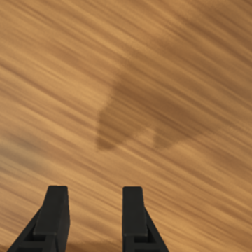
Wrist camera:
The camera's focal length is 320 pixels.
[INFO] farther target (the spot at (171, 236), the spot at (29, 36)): The spot at (171, 236)
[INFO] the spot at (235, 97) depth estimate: 16 cm
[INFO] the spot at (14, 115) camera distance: 15 cm
